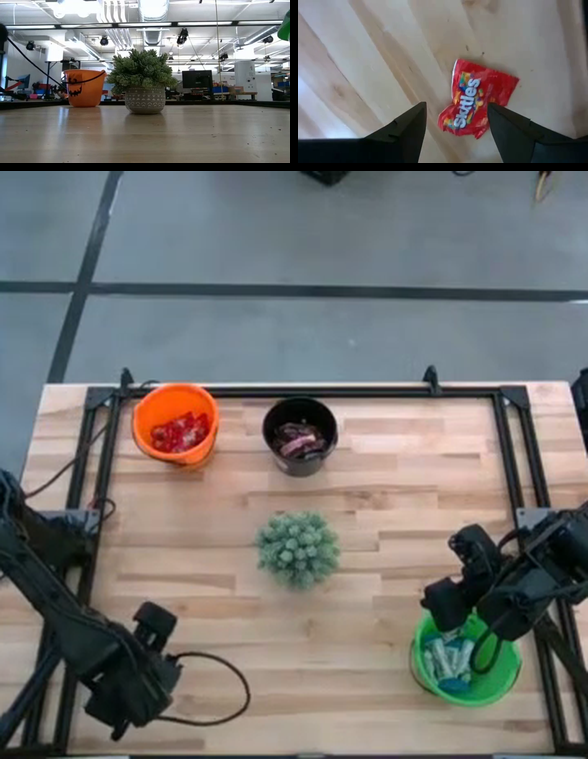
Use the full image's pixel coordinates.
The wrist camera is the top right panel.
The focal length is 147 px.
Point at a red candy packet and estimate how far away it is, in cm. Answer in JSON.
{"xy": [476, 100], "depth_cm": 15.0}
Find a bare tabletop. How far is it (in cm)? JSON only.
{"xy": [366, 58], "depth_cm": 14.6}
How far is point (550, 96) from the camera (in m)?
0.167
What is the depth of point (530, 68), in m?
0.155
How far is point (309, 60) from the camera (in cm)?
14.4
